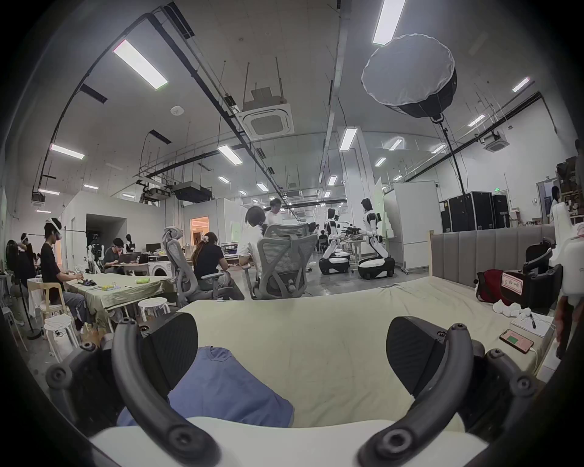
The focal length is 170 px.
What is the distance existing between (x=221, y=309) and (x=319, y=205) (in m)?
7.746

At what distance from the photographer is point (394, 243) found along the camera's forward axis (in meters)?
3.414

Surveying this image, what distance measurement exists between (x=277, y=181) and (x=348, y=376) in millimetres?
8963

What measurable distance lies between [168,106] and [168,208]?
456.7 centimetres

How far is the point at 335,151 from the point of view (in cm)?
663.2

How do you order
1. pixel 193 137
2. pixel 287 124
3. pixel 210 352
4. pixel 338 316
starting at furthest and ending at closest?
pixel 193 137, pixel 287 124, pixel 338 316, pixel 210 352

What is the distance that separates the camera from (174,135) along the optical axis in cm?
472.7

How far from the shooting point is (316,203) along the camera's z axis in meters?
8.124

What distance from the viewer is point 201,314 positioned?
96.8cm

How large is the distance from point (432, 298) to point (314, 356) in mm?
764

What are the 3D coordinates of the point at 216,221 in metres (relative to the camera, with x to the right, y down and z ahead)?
(-3.272, -0.541, 6.994)

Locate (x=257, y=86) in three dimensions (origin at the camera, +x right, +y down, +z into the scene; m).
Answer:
(-0.971, -4.088, 3.607)

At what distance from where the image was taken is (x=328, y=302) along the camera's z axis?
1.051 metres

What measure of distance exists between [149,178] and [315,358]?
7037 mm

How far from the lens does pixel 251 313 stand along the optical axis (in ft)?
3.231

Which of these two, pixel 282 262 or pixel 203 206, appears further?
pixel 203 206

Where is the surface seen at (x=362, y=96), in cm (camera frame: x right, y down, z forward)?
(217.1, -425.8, 396.5)

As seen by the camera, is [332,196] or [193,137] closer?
[193,137]

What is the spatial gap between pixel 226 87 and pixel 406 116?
6.202 meters

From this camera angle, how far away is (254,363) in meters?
0.494

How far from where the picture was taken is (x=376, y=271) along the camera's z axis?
2.874 meters

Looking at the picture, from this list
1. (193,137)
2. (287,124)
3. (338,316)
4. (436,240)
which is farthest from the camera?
(193,137)

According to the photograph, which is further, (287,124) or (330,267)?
(330,267)
